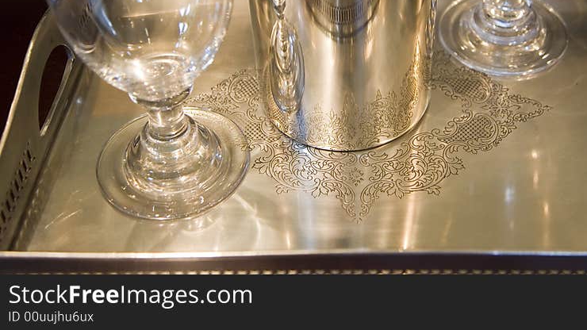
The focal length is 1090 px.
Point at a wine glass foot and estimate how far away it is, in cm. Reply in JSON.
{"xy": [186, 178], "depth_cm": 50.1}
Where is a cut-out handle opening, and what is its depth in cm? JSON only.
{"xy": [52, 83], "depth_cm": 54.3}
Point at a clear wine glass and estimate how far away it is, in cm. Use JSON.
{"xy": [146, 25], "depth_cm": 47.2}
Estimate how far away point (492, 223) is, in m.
0.48
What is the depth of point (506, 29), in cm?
57.7
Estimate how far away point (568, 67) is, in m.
0.56
